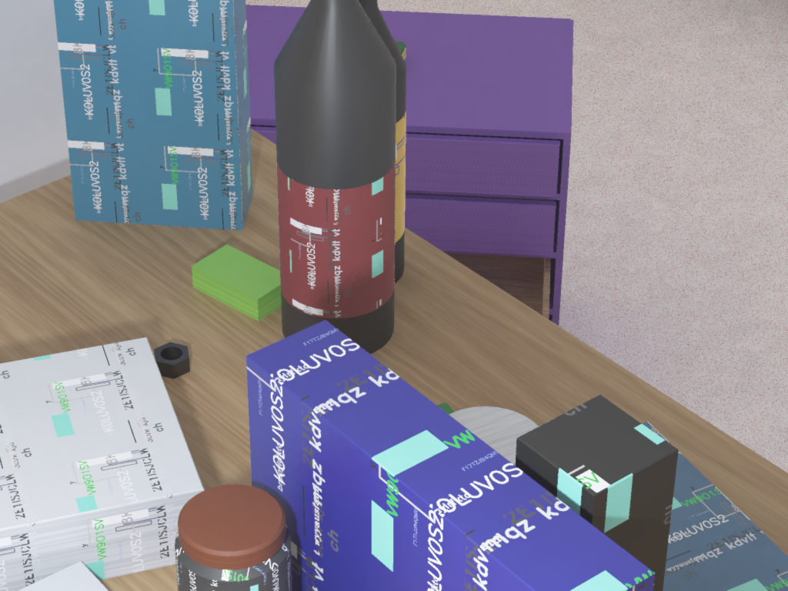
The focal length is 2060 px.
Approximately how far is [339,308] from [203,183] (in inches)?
8.51

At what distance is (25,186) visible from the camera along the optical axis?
1.893 meters

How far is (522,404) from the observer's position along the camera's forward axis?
60.38 inches

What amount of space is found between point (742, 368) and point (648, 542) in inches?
74.27

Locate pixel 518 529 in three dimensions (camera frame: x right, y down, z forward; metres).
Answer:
(0.068, 0.129, 1.130)

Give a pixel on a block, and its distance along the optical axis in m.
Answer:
(238, 282), 1.625 m

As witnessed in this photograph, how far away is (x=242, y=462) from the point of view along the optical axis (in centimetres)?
147.6

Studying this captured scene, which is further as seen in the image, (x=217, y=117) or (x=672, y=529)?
(x=217, y=117)

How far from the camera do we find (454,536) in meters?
1.137

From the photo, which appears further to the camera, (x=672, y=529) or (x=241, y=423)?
(x=241, y=423)

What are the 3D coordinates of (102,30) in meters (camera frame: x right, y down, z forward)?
(-0.230, -0.210, 1.625)

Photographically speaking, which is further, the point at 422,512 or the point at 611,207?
the point at 611,207

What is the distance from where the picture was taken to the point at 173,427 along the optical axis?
1.411 m

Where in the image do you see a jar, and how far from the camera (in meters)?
(233, 542), 1.235 meters

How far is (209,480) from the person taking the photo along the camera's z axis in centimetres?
146.0

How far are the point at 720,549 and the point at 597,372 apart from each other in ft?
0.755

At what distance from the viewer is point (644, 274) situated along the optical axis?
10.675 ft

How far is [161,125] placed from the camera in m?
1.670

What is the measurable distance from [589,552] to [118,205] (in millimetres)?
725
